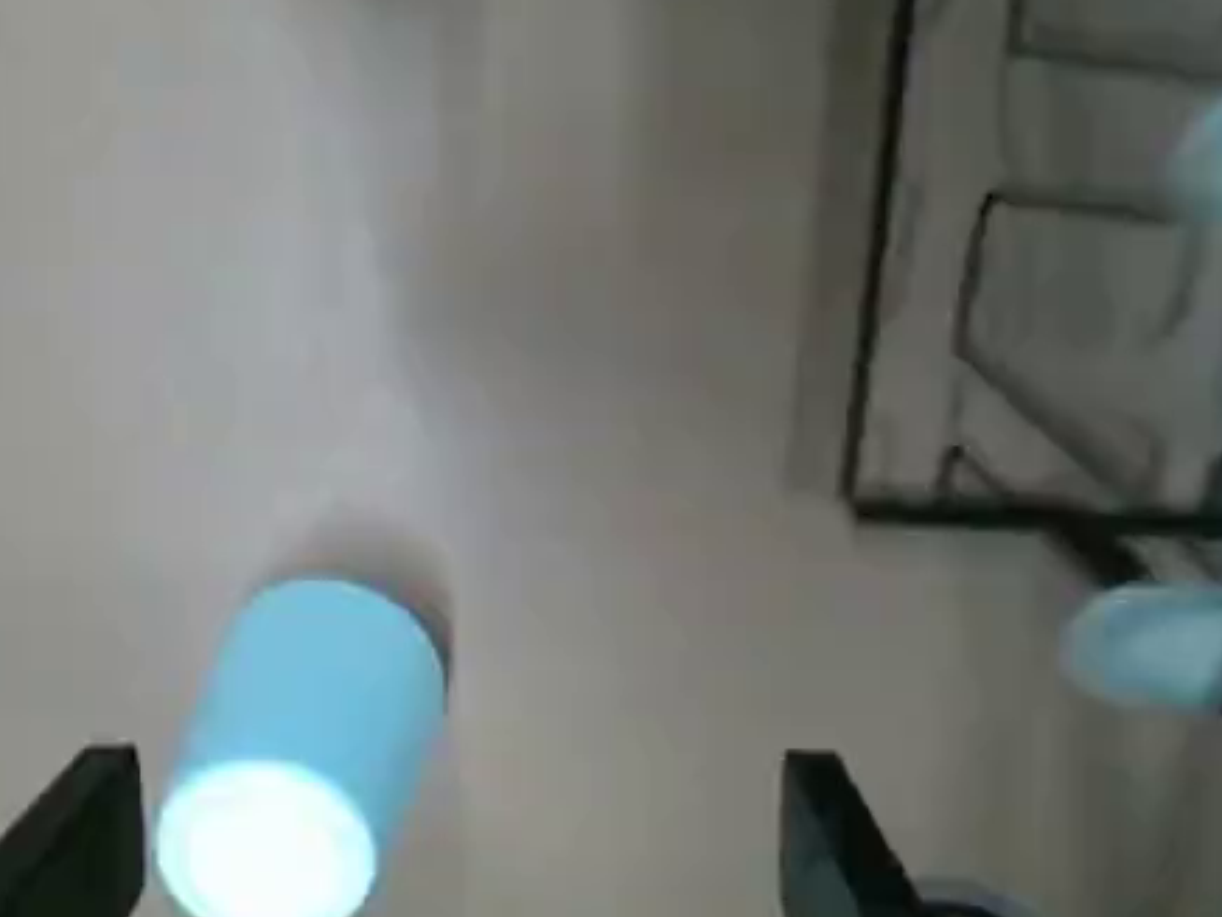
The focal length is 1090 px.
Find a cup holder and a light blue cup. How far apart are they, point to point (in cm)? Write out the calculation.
Cup holder: at (1083, 234), depth ≈ 30.0 cm
Light blue cup: at (298, 758), depth ≈ 27.3 cm
Gap across the image ≈ 25.2 cm
Depth gap = 30.0 - 27.3 = 2.7 cm
Total distance = sqrt(gap across the image^2 + depth gap^2) = sqrt(25.2^2 + 2.7^2) = 25.3 cm
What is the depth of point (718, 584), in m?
0.336
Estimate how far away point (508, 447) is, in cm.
32.7
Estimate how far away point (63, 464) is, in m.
0.333
